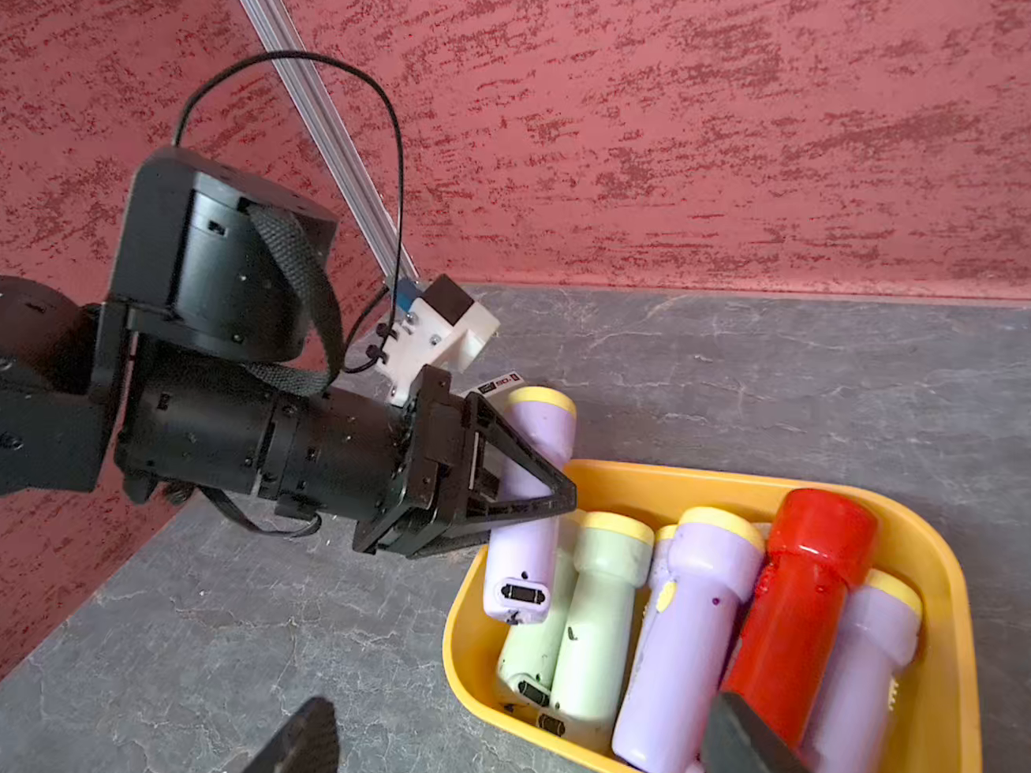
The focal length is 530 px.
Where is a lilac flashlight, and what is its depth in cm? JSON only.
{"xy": [715, 547], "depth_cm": 26.6}
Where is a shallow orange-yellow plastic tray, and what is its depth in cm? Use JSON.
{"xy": [930, 764], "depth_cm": 22.8}
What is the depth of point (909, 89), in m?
0.377
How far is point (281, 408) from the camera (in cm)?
22.7
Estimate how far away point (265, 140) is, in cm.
70.0
